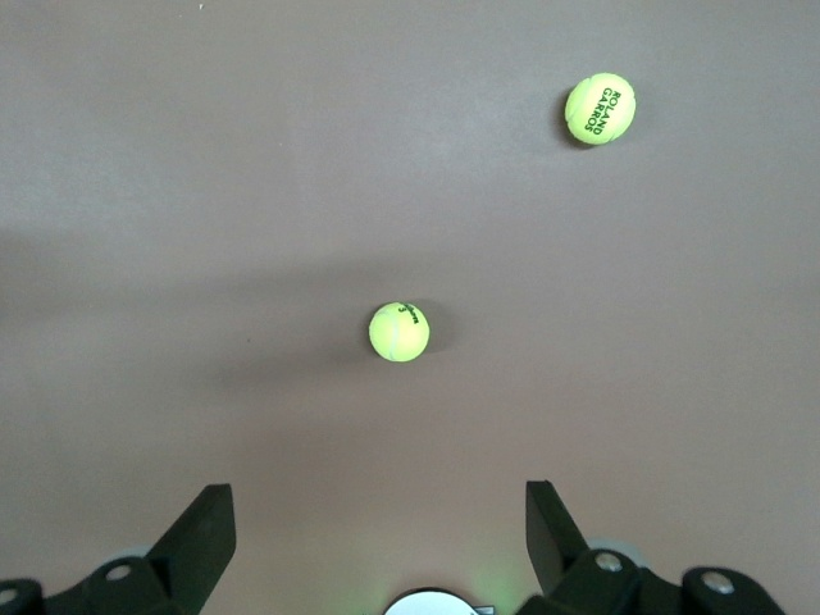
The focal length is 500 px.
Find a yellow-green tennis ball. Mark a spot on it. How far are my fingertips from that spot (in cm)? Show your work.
Where the fingertips would meet: pixel (380, 490), depth ≈ 16.4 cm
Yellow-green tennis ball: pixel (598, 112), depth ≈ 48.5 cm
Ahead = object depth - fingertip depth = 48.5 - 16.4 = 32.1 cm
Right of the fingertips ≈ 19.4 cm
Down from the fingertips ≈ -25.4 cm
Distance = √(ahead² + right² + down²) = √(32.1² + 19.4² + (-25.4)²) = 45.3 cm
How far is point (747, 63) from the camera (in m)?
0.531
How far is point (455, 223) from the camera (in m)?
0.576
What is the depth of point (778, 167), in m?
0.557
